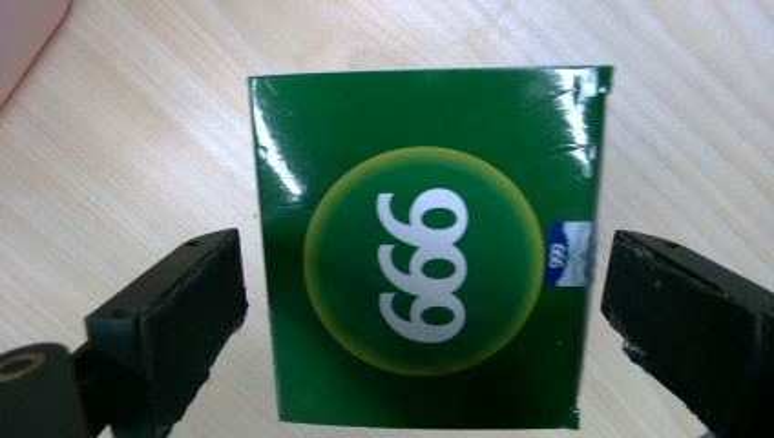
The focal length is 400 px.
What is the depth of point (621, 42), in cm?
14.7
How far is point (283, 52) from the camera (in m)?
0.15
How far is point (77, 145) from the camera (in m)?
0.17
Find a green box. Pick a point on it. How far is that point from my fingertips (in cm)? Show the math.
Where the fingertips would meet: at (417, 241), depth ≈ 11.2 cm
Green box: at (428, 166), depth ≈ 8.5 cm
Forward = object depth - fingertip depth = 8.5 - 11.2 = -2.7 cm
Right of the fingertips ≈ 0.0 cm
Down from the fingertips ≈ -1.7 cm
Total distance = √(forward² + right² + down²) = √((-2.7)² + 0.0² + (-1.7)²) = 3.2 cm
